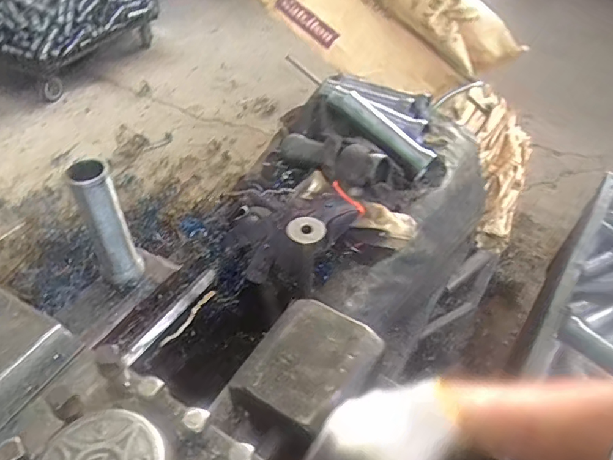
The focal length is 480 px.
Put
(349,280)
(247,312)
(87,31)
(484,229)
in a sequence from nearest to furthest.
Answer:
(349,280) < (247,312) < (484,229) < (87,31)

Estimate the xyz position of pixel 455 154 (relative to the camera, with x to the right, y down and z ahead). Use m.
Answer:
(0.281, -0.142, 0.913)

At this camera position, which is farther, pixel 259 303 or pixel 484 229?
pixel 484 229

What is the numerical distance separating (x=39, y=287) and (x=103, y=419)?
61.39 inches

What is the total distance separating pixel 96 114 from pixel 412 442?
243.1 centimetres

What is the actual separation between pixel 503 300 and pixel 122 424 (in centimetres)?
162.2

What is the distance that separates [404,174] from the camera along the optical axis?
0.82m

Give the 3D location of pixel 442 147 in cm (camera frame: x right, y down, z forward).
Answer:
(25.5, -15.6, 91.3)

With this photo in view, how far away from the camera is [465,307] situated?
3.423 feet

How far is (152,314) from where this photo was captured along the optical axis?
687 mm

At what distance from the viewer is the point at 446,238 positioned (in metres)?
0.90

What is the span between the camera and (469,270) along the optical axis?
1126 millimetres

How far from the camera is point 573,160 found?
2343 millimetres

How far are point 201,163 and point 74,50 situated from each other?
0.95 m

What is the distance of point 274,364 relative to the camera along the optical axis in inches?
19.71

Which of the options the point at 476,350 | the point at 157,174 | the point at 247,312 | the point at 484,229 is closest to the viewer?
the point at 247,312

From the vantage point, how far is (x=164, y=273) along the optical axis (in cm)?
71.8

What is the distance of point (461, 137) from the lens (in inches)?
37.24

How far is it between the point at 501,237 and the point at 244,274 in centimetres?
96.1

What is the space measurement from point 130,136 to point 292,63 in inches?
43.20

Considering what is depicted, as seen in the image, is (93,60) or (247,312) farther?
(93,60)

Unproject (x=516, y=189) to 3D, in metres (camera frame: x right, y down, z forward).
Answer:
(0.613, -0.117, 1.417)

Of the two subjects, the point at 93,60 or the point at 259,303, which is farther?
the point at 93,60
